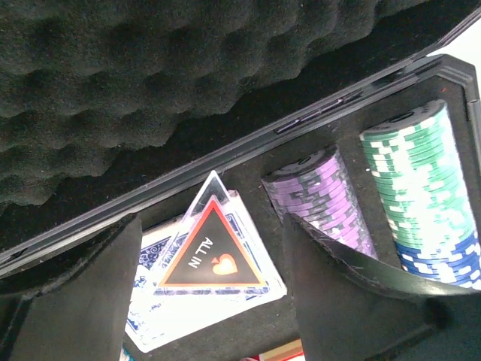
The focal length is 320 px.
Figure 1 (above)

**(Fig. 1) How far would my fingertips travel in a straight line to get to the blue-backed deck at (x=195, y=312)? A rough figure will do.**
0.06 metres

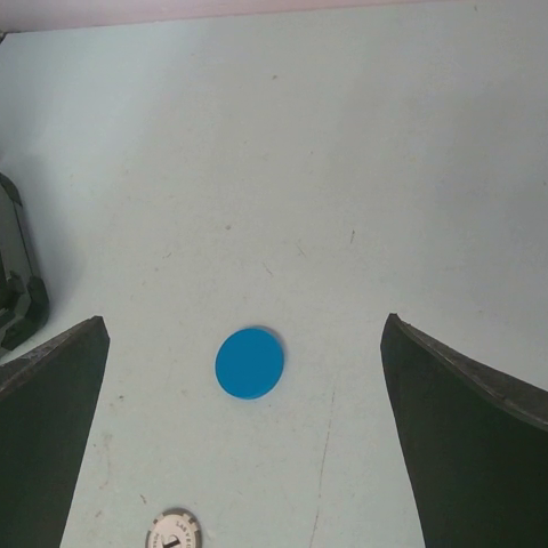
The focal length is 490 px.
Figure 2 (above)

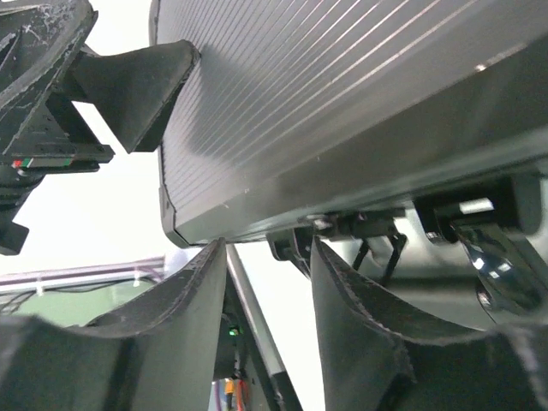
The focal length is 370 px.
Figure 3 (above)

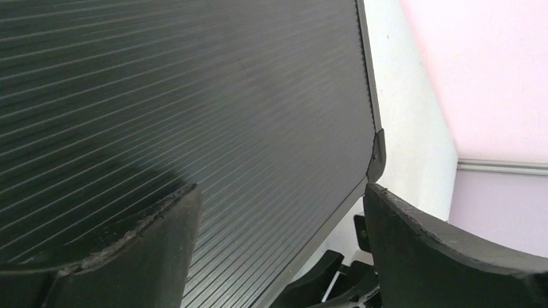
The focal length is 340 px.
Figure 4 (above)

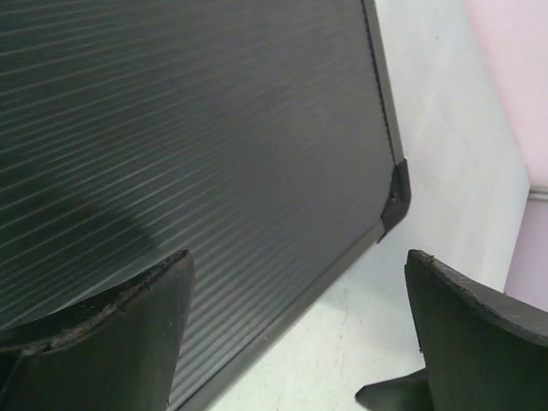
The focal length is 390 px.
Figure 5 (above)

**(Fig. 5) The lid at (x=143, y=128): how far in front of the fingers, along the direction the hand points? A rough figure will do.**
0.03 metres

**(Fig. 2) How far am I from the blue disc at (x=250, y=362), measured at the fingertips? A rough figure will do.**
0.20 metres

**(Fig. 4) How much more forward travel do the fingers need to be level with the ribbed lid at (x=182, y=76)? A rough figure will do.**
0.03 metres

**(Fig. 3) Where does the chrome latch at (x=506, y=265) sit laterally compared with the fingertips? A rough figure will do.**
right 0.08 metres

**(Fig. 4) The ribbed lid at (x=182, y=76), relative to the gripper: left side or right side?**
left

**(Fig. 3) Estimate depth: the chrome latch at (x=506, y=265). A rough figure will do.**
0.12 metres

